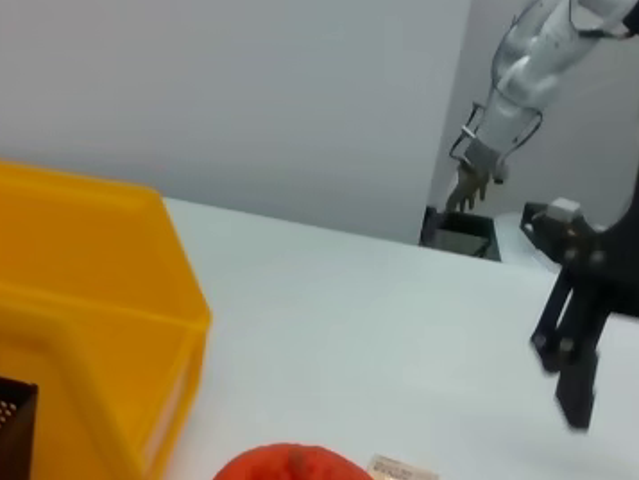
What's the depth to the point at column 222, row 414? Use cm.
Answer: 56.3cm
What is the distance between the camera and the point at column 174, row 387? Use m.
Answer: 0.476m
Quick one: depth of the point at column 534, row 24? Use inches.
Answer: 78.5in
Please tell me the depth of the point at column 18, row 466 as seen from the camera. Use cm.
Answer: 34.6cm
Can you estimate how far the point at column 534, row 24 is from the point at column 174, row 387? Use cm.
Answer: 164.5cm
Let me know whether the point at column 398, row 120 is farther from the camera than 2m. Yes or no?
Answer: no
